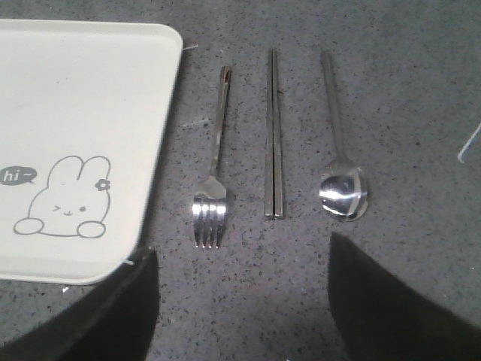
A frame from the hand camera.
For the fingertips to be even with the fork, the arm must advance fifteen centimetres.
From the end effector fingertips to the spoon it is eighteen centimetres.
